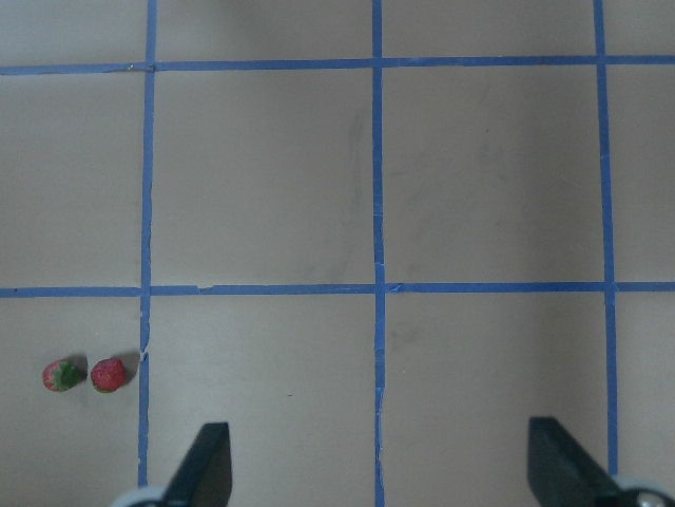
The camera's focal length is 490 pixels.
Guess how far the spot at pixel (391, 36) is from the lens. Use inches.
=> Roughly 20.3 inches from the viewpoint.
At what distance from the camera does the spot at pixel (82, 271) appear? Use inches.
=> I'd say 20.0 inches.
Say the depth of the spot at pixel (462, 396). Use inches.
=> Maybe 19.6 inches.
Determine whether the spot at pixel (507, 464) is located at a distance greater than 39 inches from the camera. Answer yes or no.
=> No
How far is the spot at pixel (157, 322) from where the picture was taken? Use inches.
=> Somewhere near 19.9 inches.
